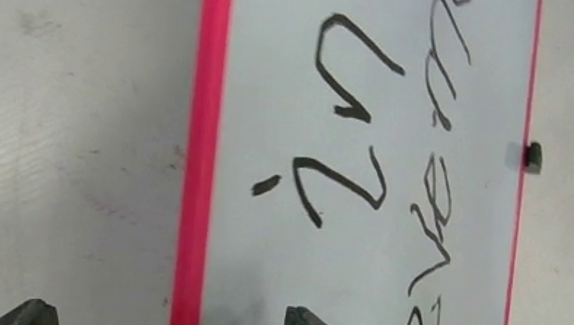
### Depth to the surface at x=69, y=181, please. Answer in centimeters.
Roughly 29.9 cm from the viewpoint.

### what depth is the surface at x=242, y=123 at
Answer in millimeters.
The camera is 154 mm from the surface at x=242, y=123.

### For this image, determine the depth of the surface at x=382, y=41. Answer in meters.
About 0.220 m.

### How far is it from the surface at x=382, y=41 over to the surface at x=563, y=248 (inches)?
Roughly 11.5 in in a straight line.

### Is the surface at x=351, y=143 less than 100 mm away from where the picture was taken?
no

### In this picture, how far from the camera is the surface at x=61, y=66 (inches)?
11.9 in or so.

